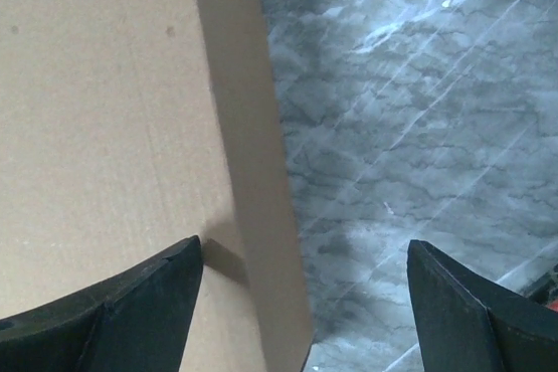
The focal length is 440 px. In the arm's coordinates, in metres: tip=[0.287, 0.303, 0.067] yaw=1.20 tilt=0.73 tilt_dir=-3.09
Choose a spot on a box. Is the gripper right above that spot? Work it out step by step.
Box: pixel (84, 135)
Going straight down, the gripper lands at: (352, 210)
Offset right in the image ~ -0.081 m
Offset up in the image ~ 0.037 m
Image right, in the arm's axes = (cos(yaw), sin(yaw)) = (cos(1.20), sin(1.20)) = (0.362, 0.932)
Image up, in the arm's axes = (-sin(yaw), cos(yaw)) = (-0.932, 0.362)
Move = offset right * image right + offset up * image up = -0.081 * (0.362, 0.932) + 0.037 * (-0.932, 0.362) = (-0.064, -0.062) m
Goal = tip + move = (0.287, 0.303) + (-0.064, -0.062) = (0.223, 0.241) m
Distance to move = sqrt((-0.064)**2 + (-0.062)**2) = 0.089 m
Lined up (within 0.02 m)? 0.089 >= 0.02, so no
